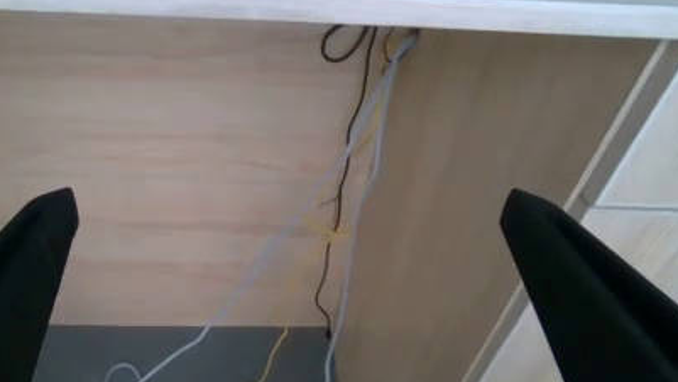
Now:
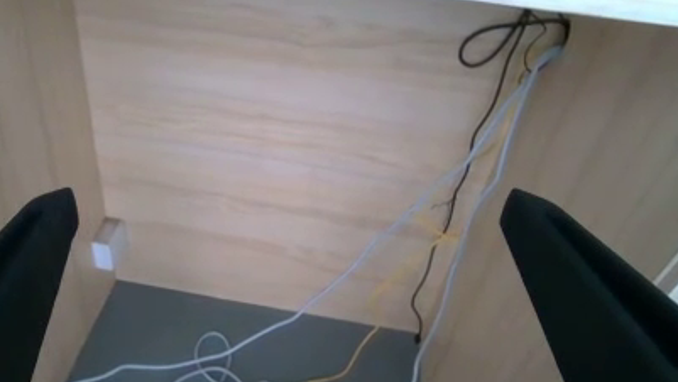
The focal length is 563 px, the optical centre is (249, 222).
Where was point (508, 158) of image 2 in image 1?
[383, 148]
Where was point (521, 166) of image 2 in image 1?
[396, 155]
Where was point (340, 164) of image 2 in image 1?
[222, 175]
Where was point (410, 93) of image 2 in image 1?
[279, 95]
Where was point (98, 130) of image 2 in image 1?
out of view
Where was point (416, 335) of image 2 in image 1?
[326, 330]
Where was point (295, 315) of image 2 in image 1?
[203, 330]
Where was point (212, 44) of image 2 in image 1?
[62, 67]
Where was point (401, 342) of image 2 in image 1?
[312, 340]
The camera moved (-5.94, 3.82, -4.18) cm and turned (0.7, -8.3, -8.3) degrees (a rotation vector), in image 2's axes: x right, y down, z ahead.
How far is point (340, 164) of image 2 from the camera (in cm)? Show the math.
Same point in image 1: (222, 175)
Lens distortion: small
Without the rotation = (222, 175) rotated by (-0.7, 8.3, 8.3) degrees = (310, 184)
Parallax in x = 310 - 340 = -30 px
Pixels from centre = 310 - 249 = 61 px
Depth = (focal length × move right - pixels from centre × move ahead) / parallax = (563 × (-5.94) - 61 × (-4.18)) / (-30) = (-3344.22 - (-254.98)) / (-30) = -3089.24 / (-30) = 103.0 cm
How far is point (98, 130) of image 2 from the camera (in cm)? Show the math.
Same point in image 1: out of view, so can't triangulate
Estimated depth ≈ 104.2 cm
